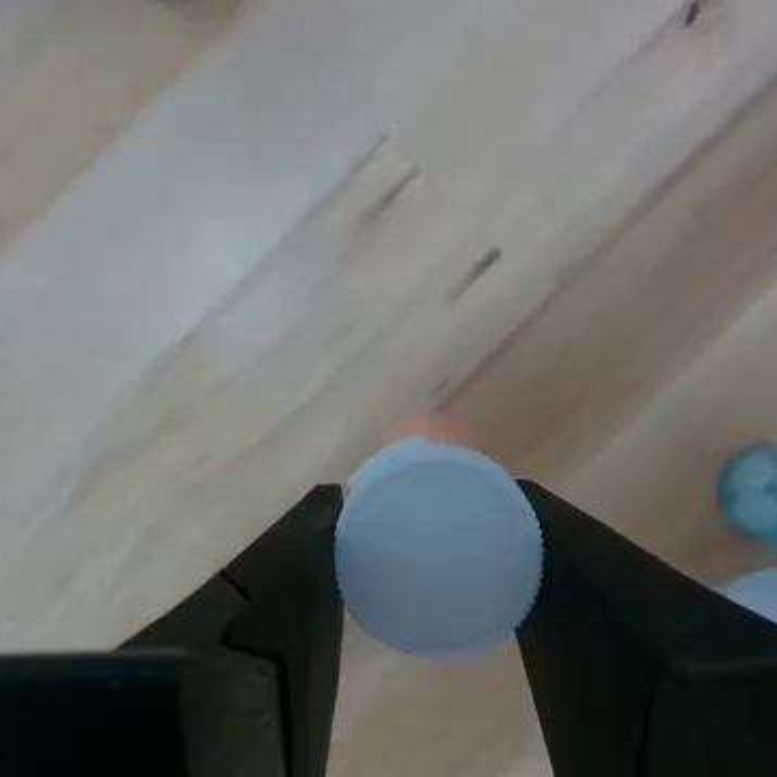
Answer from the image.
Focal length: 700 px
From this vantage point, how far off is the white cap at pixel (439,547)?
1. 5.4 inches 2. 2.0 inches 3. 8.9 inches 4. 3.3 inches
4
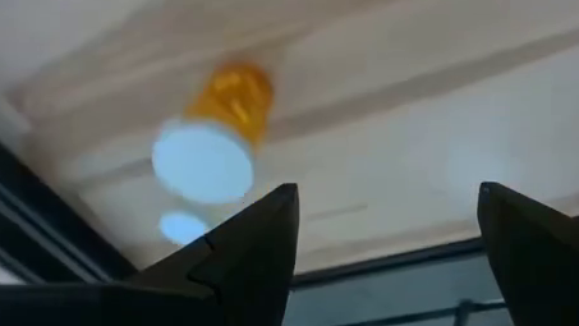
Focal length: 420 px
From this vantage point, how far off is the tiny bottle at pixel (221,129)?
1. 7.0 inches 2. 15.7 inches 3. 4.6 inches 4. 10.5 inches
1
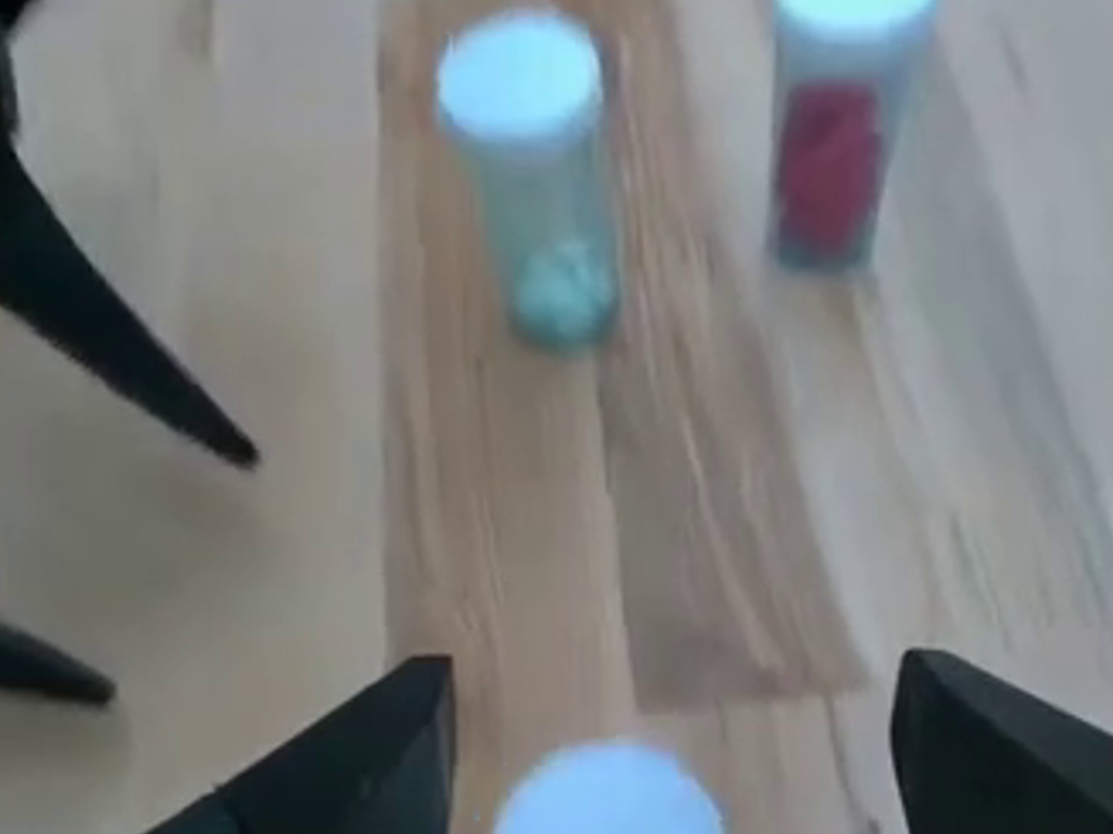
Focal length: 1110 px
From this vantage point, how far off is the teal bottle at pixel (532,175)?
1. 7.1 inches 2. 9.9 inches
1
